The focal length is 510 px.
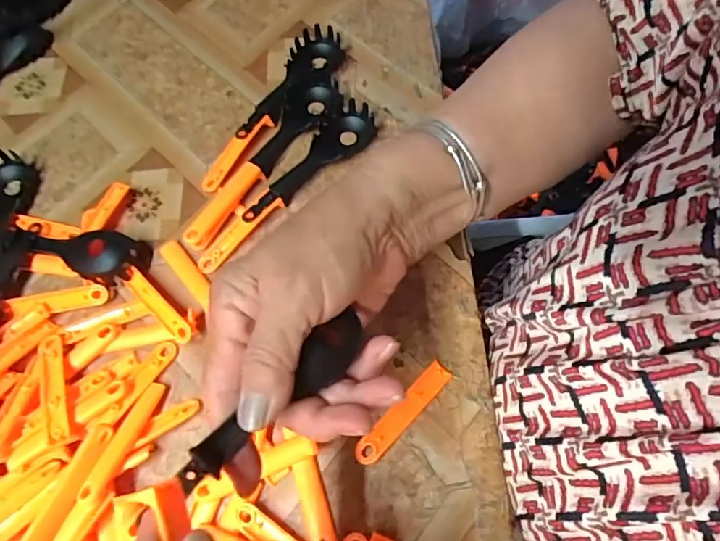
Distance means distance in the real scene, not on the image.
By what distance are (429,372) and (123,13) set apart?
434 millimetres

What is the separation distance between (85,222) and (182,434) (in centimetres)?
17.8

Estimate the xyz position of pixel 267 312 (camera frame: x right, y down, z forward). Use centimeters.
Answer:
(-3.8, 1.8, 21.0)

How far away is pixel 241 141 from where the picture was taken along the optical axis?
389mm

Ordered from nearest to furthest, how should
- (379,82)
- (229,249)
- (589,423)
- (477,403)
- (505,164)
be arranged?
(589,423), (505,164), (477,403), (229,249), (379,82)

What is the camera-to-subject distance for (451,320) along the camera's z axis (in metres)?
0.336

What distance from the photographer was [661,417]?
195 mm

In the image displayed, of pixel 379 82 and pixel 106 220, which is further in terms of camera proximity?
pixel 379 82

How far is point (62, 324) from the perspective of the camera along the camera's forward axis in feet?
1.139

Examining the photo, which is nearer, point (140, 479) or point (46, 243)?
point (140, 479)

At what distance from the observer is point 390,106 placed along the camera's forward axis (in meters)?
0.415

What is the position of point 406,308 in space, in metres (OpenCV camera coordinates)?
(0.032, 0.026, 0.342)

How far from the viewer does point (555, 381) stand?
247 mm

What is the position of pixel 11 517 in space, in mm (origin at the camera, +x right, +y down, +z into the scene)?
(-194, 137, 281)

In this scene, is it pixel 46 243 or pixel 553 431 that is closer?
pixel 553 431

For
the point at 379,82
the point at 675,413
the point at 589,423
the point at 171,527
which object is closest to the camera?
the point at 171,527

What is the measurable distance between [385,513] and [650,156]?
0.231 metres

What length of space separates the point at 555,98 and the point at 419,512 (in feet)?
0.803

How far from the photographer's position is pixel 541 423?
26.4cm

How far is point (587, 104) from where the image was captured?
28.7 cm

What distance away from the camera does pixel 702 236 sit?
17.9cm

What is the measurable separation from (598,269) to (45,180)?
0.403 m

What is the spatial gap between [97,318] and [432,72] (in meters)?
0.324
